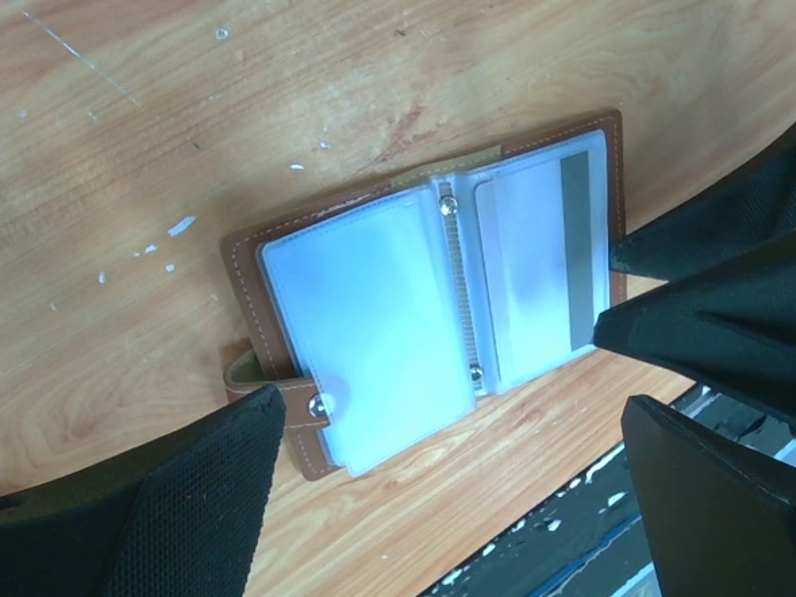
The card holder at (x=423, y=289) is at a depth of 20.6 cm.
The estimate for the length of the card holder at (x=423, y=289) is 14.4 cm.
